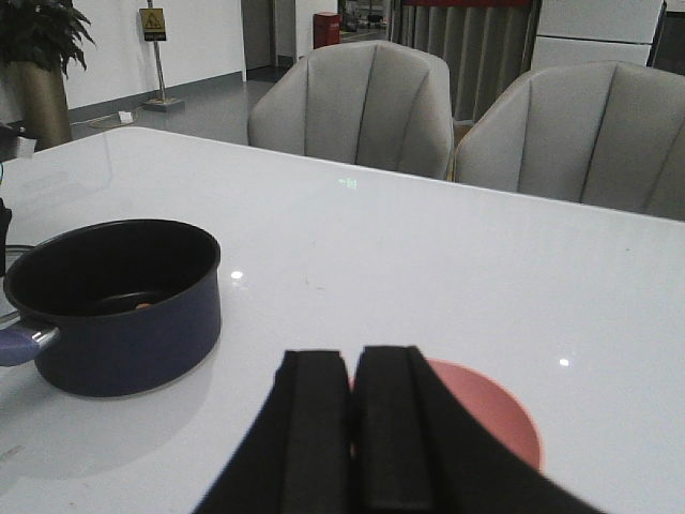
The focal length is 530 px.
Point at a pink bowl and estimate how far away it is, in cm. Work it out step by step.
Location: (503, 412)
Edge pixels: (443, 359), (543, 453)
Size in the image = sqrt((543 - 443)^2 + (453 - 359)^2) = 137 px
True size: about 9.1 cm
Distance = focal length * true size / size in the image = 530 * 9.1 / 137 = 35.2 cm
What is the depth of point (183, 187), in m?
0.847
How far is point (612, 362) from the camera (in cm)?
48.4
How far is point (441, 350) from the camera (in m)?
0.493
